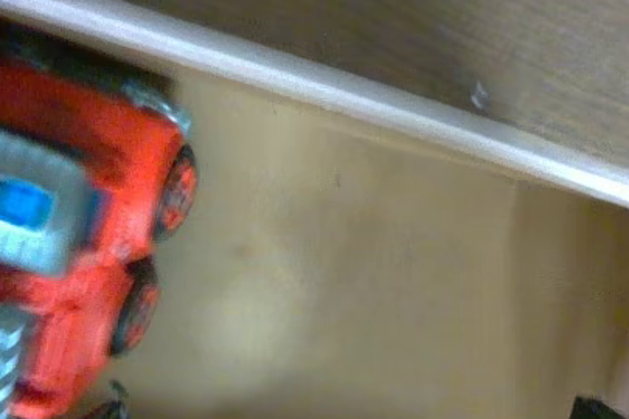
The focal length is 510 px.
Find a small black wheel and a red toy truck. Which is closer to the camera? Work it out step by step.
Small black wheel: pixel (143, 295), depth ≈ 18.0 cm
Red toy truck: pixel (36, 185), depth ≈ 11.7 cm
Comparison: 11.7 < 18.0
Closer to the camera: red toy truck
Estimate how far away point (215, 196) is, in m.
0.185
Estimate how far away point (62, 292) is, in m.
0.134
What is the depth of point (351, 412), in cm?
20.6
